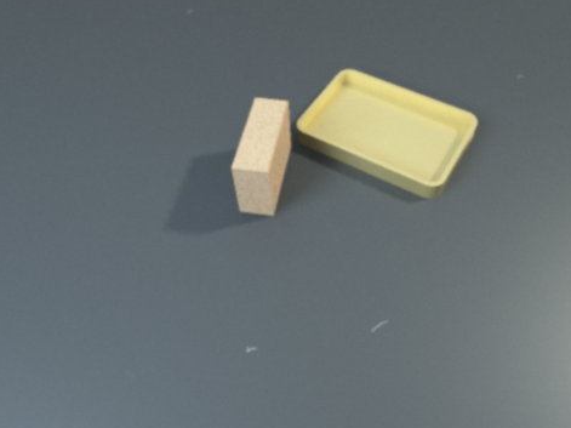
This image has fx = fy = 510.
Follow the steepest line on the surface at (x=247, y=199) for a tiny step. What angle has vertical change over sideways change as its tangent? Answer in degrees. 90
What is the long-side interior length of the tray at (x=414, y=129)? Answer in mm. 88
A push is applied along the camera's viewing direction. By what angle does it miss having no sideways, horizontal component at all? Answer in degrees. 36
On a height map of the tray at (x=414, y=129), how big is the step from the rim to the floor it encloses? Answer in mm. 8
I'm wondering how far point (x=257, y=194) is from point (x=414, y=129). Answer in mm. 111
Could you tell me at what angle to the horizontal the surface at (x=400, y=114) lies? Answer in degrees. 0
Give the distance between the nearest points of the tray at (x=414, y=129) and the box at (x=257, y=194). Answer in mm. 7
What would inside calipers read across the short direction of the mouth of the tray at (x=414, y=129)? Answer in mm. 60
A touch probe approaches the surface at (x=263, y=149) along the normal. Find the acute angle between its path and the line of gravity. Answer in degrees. 0
